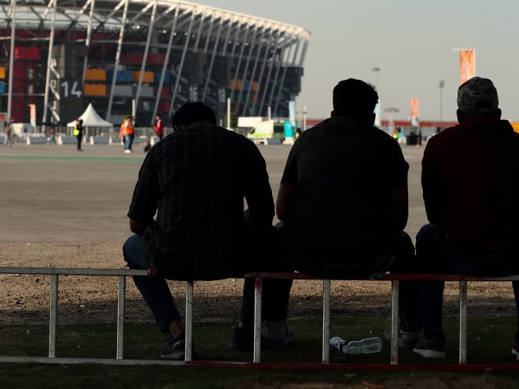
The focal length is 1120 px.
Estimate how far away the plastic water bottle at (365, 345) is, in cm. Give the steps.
Edges: (342, 350), (383, 344)
Actual span ≈ 21.3 cm
Span in the image = √((383 − 342)² + (350 − 344)²) = 41 px
Distance from the camera = focal length × actual span ÷ span in the image = 1120 × 21.3 ÷ 41 = 581.9 cm
